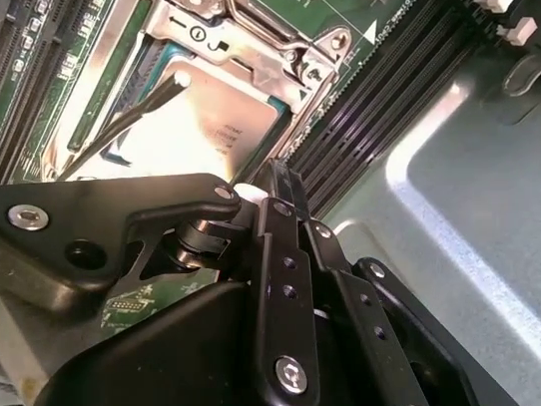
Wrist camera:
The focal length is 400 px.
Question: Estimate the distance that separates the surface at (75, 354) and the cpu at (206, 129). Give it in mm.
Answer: 81mm

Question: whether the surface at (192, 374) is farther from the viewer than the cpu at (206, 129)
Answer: no

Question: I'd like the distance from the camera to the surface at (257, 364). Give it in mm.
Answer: 62mm

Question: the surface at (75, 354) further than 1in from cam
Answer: yes

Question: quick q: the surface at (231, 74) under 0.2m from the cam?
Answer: yes

